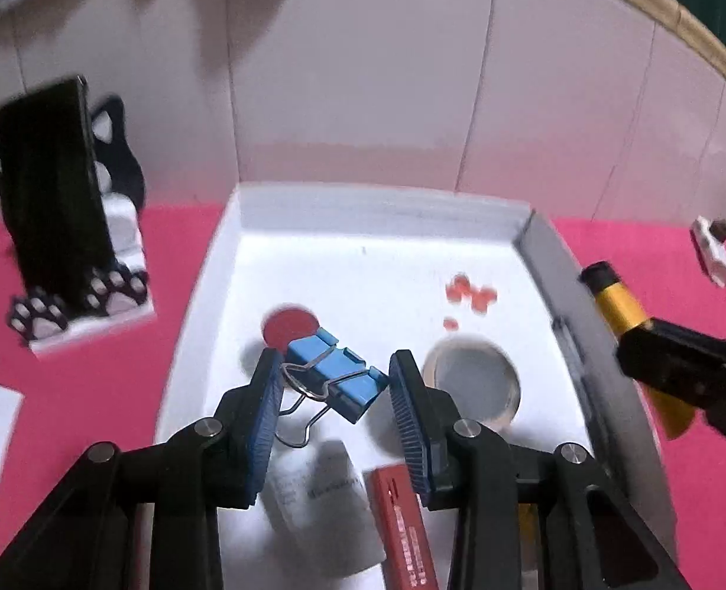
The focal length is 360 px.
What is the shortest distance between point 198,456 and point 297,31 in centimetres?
25.6

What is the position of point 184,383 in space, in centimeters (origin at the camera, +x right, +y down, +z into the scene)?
(-8.4, 4.3, 15.5)

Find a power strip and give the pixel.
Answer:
[712, 250]

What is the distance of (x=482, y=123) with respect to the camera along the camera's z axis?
27.1cm

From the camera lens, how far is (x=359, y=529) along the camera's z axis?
0.120 metres

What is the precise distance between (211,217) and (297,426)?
19.4 cm

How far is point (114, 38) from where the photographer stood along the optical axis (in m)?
0.169

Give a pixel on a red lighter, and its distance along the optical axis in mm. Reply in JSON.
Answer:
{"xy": [404, 531], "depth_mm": 137}

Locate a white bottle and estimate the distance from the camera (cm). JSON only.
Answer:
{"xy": [321, 496], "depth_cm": 12.4}

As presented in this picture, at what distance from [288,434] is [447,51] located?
10.93 inches

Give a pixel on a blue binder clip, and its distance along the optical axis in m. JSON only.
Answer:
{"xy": [336, 383], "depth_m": 0.108}

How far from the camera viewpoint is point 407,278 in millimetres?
262

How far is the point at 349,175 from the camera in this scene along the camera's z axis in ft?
0.966

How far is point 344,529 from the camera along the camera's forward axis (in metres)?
0.118

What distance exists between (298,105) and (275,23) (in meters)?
0.067

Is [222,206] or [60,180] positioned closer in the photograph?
[60,180]

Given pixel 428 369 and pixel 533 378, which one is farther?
pixel 533 378

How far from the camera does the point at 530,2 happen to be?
192 mm

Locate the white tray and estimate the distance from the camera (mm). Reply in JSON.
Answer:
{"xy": [381, 224], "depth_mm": 281}

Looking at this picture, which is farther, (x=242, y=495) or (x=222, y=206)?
(x=222, y=206)

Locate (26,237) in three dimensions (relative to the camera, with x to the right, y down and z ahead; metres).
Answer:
(-0.214, -0.033, 0.156)

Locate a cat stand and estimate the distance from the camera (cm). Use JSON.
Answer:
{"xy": [55, 206], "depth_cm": 16.3}

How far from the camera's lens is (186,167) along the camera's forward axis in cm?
26.3
